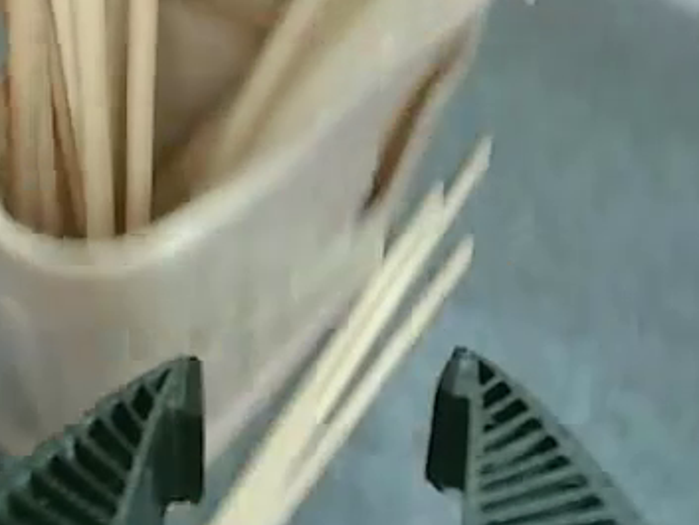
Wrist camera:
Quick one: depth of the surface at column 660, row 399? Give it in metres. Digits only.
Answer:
0.314
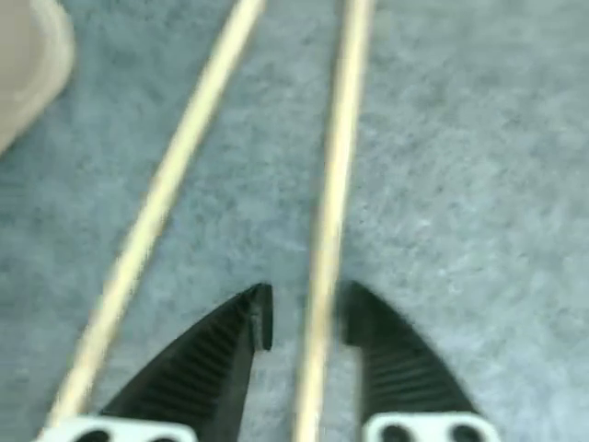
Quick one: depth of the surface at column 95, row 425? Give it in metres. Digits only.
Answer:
0.075
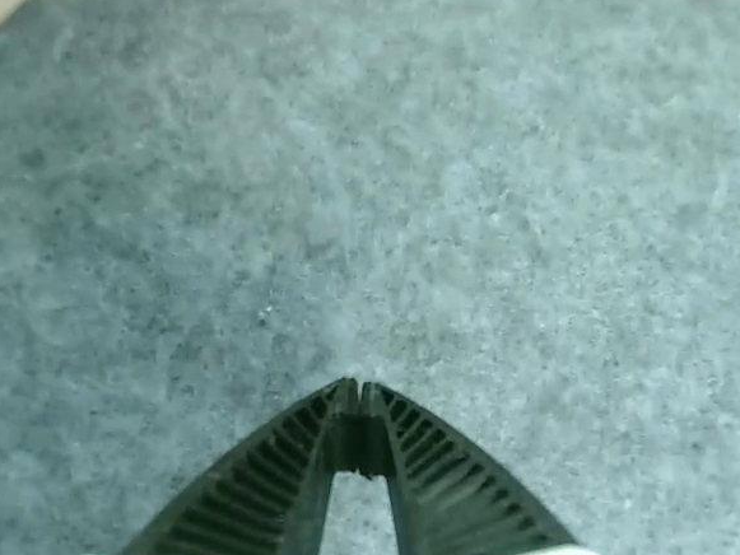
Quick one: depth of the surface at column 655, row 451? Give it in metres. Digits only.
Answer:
0.148
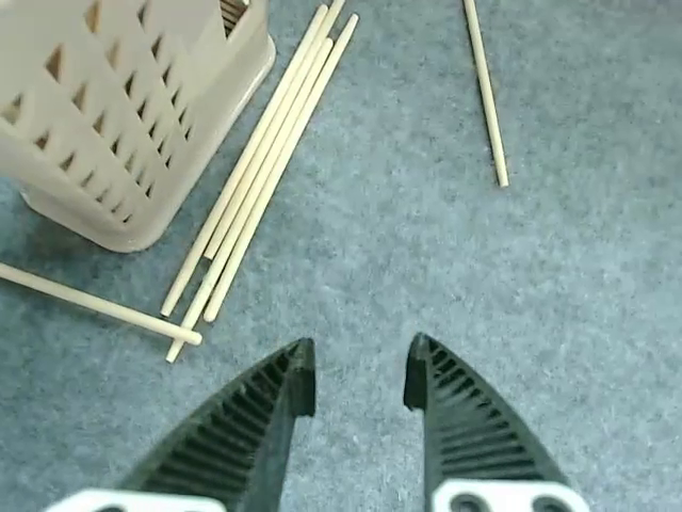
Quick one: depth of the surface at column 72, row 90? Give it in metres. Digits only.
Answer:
0.144
